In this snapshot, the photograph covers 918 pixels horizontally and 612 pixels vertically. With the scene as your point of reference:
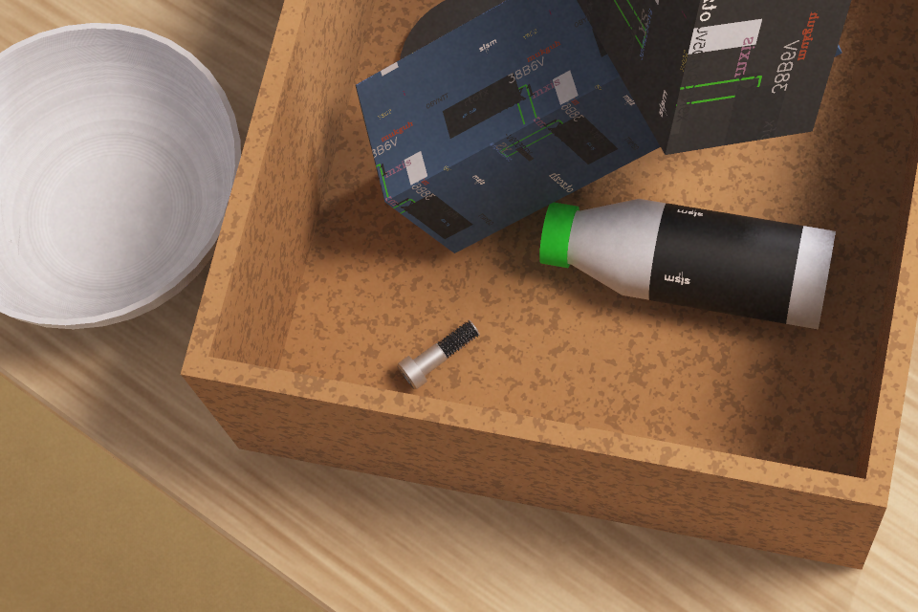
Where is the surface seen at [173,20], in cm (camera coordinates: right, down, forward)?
(-15.0, -15.0, 104.8)

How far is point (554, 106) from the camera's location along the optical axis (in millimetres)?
886

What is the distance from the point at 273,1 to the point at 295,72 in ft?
0.485

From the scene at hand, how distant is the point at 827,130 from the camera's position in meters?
0.985

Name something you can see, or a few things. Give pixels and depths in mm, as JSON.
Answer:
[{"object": "bolt", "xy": [436, 355], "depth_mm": 955}]

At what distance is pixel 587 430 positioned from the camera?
82.6 centimetres

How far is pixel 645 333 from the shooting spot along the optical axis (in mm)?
960

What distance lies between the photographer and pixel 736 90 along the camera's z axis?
2.671ft

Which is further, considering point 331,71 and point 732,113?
point 331,71

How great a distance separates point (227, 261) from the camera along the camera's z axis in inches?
34.19

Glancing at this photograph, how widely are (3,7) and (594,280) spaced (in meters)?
0.353

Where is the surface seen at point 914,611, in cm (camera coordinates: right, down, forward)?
(20.7, 13.9, 90.6)

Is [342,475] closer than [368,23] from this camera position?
Yes

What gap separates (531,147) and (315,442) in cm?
16.7

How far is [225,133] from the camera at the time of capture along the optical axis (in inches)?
38.60

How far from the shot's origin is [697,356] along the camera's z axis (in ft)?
3.129

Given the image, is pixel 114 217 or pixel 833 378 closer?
pixel 833 378

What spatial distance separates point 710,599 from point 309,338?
0.757ft
